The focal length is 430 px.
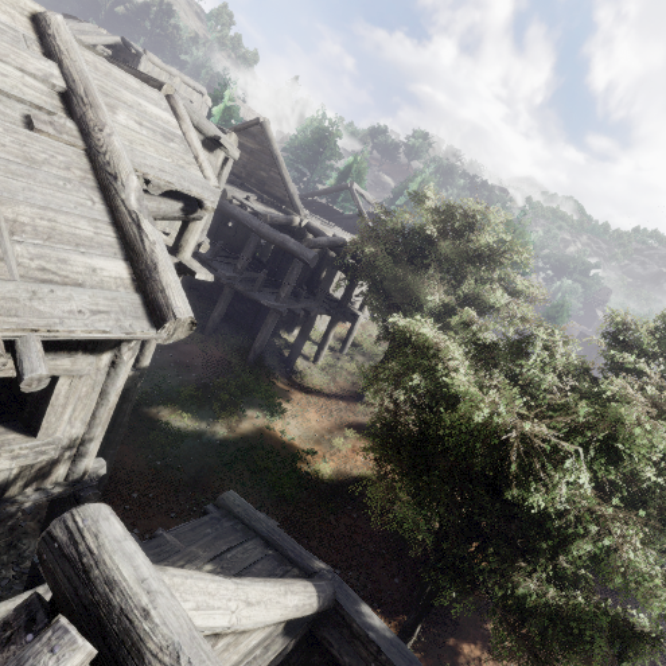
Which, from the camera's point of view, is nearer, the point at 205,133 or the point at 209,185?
the point at 209,185

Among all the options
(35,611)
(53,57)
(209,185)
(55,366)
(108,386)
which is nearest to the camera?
(35,611)

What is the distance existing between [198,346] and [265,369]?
108 inches

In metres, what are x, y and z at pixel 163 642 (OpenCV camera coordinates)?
(-0.81, 1.50, 2.24)

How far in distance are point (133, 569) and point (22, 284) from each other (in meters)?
3.46

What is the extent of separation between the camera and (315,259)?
16.4m

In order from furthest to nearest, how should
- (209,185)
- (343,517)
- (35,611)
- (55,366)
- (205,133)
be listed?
(343,517) > (205,133) > (209,185) > (55,366) > (35,611)

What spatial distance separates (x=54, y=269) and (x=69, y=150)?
2.28 m

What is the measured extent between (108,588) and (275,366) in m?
15.9

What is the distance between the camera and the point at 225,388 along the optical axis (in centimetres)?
1534

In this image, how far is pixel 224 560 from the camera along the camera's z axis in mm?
6873

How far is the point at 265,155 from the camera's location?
20136 mm

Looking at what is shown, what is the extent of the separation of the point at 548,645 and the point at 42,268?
819 centimetres

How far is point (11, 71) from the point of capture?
6181mm

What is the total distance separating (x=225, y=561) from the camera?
22.5 feet

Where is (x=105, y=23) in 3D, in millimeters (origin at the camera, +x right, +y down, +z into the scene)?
(-34992, -48322, 68415)

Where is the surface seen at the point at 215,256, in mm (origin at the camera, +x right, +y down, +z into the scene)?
(-4785, -3254, 18339)

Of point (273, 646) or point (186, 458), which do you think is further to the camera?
point (186, 458)

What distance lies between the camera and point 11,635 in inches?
97.4

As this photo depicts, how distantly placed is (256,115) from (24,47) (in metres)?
48.7

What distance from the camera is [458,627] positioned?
1037 cm

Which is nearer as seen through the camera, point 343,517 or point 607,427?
point 607,427

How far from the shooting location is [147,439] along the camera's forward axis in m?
12.8
